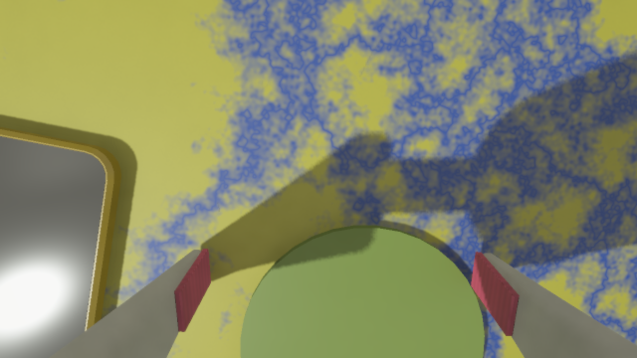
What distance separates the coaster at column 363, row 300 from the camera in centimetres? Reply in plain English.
The photo places the coaster at column 363, row 300 at a depth of 13.8 cm.
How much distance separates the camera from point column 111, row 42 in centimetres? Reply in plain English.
The photo places point column 111, row 42 at a depth of 12.7 cm.
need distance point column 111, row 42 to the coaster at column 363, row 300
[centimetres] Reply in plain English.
Measured in 3D, the distance from point column 111, row 42 to the coaster at column 363, row 300 is 12.5 cm.
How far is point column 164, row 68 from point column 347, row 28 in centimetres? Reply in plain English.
The distance of point column 164, row 68 from point column 347, row 28 is about 6.4 cm.
